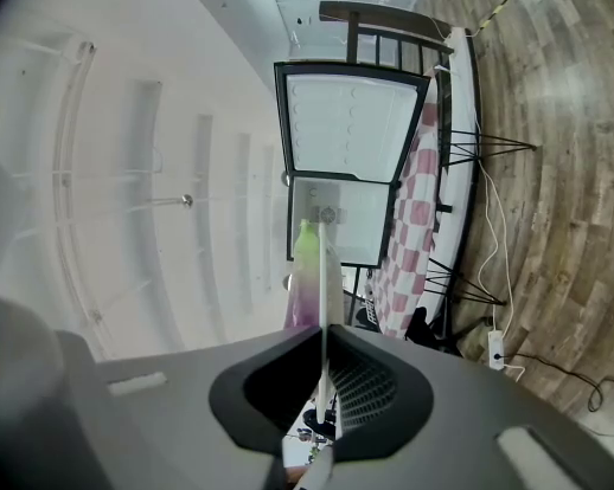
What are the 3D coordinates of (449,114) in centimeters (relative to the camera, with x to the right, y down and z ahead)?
(132.1, -126.8, 114.8)

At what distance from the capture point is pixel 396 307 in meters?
0.659

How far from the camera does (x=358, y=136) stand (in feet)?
1.846

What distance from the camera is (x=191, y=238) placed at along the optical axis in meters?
3.159

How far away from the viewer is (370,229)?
1009mm

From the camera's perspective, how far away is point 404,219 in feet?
2.121

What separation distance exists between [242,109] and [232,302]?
4.076 meters

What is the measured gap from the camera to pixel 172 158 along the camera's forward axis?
2.524 metres

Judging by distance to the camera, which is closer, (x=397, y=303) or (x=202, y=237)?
(x=397, y=303)

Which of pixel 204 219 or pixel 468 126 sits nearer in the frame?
pixel 468 126

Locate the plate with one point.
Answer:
(321, 287)

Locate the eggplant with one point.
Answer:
(301, 263)

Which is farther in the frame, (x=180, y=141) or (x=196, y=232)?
(x=196, y=232)

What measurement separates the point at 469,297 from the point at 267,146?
13.536 feet

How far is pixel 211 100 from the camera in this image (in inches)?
100.61

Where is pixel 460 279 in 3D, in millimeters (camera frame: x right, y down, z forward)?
(1205, 286, 1105)

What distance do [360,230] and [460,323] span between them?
109.8 centimetres

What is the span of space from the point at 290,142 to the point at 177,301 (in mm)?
3539

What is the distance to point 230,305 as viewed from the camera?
4052 mm
